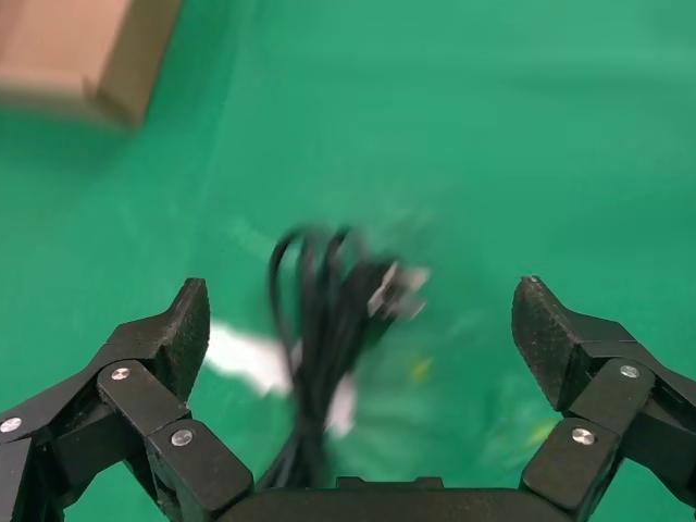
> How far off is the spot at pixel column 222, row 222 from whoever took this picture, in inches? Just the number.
13.0
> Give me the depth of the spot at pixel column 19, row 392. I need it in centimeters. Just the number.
33.0
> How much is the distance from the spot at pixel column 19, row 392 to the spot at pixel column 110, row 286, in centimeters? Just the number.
10.1
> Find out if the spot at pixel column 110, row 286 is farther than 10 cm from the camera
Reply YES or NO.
YES
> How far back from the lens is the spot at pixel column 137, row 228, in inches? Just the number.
13.5
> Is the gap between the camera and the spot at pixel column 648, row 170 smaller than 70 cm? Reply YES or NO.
YES
